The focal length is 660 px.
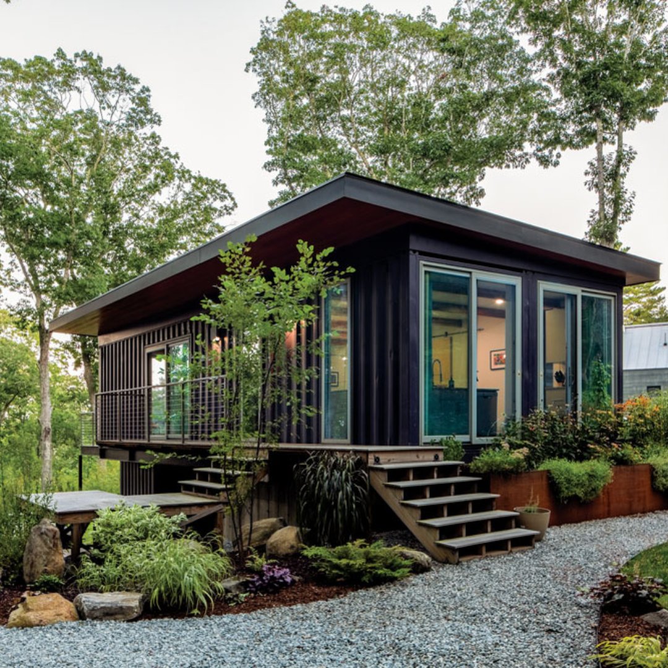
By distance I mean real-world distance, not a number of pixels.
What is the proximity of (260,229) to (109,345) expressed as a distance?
321 inches

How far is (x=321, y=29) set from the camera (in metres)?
18.6

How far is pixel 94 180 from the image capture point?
16.7 meters

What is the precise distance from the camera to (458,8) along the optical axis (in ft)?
60.3

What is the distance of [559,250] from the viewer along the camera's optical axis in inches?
290

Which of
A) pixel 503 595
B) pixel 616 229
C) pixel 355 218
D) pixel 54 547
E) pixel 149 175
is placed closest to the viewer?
pixel 503 595

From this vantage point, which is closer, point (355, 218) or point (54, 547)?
point (54, 547)

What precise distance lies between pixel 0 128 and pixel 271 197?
7.13 meters

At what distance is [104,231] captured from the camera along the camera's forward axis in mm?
17016

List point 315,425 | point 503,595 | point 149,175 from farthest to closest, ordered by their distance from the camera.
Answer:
point 149,175, point 315,425, point 503,595

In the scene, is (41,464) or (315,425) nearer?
(315,425)

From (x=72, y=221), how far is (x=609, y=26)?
1402cm

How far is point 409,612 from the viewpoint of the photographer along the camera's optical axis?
3811 millimetres

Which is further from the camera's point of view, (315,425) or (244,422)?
(315,425)

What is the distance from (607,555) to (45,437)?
14.6 metres

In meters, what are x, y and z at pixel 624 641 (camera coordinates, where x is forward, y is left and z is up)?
(2.76, -1.22, -1.29)

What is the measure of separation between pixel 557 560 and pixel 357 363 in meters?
2.98

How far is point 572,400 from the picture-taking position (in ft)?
26.2

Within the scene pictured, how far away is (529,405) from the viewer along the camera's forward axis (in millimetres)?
7457

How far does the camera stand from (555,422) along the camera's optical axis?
714 cm

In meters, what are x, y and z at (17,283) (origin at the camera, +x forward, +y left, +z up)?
(16.81, 8.07, 1.29)

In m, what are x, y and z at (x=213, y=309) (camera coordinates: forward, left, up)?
(4.95, 0.90, 0.18)

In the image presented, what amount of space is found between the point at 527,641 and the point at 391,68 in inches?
703
